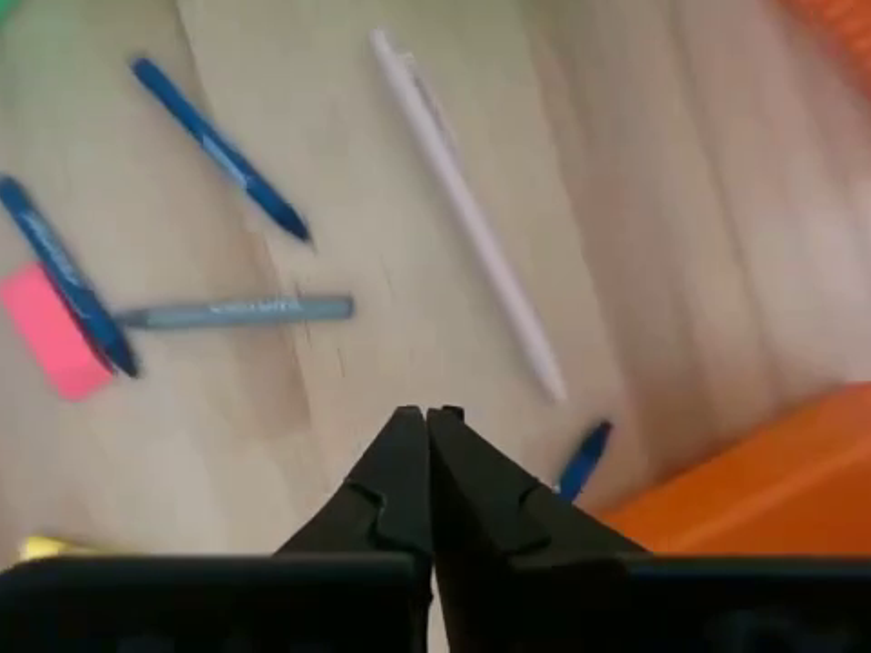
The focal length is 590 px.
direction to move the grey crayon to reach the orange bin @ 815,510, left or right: right
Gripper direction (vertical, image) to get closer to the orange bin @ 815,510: down.
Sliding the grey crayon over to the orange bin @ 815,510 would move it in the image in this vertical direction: down.
